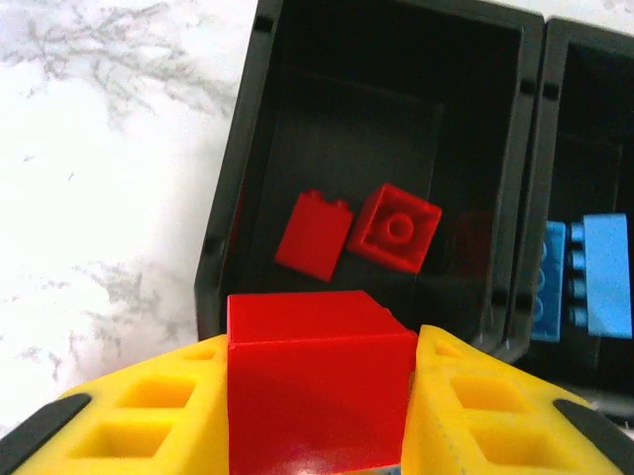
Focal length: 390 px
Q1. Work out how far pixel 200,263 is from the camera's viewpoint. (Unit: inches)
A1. Around 5.6 in.

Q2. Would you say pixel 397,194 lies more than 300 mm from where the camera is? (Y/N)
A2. N

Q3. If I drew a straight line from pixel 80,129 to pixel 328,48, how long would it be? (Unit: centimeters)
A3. I get 14.5 cm.

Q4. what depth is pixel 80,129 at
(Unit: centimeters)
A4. Close to 21.8 cm.

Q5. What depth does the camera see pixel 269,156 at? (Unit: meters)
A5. That's 0.223 m.

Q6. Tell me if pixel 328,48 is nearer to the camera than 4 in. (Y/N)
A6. N

